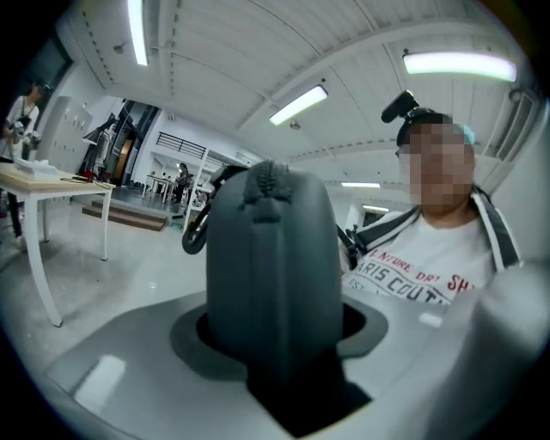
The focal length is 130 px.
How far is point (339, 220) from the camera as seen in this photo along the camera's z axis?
14.017 feet

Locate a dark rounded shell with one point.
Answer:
(271, 274)

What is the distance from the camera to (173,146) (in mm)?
2999
